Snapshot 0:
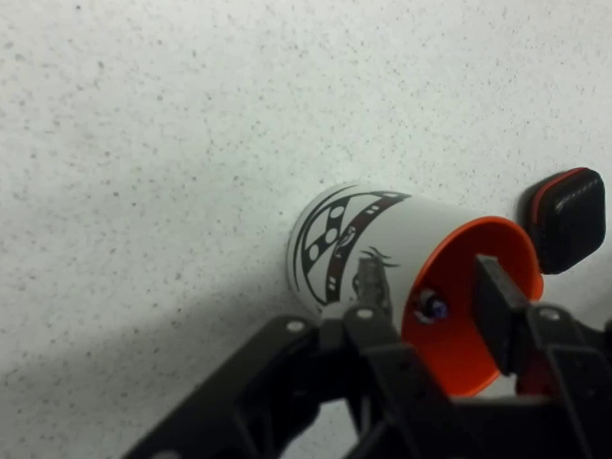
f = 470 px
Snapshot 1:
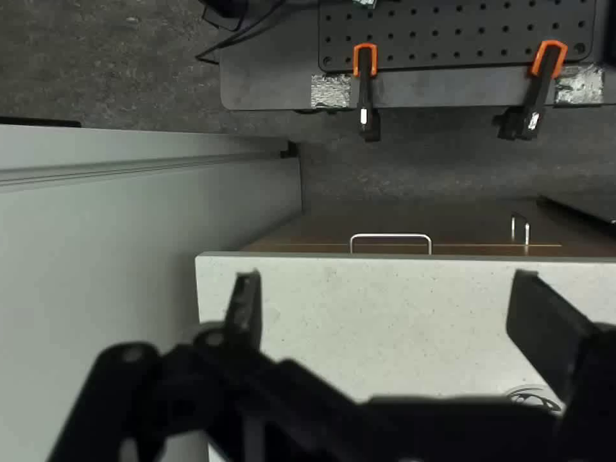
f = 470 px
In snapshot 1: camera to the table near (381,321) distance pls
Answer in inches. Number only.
20.9

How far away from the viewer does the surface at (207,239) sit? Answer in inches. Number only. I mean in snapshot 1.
29.2

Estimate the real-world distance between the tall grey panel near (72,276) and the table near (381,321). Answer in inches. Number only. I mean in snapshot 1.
12.9

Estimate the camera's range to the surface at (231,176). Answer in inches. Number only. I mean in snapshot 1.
33.5

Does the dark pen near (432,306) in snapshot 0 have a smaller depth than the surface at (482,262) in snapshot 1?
yes

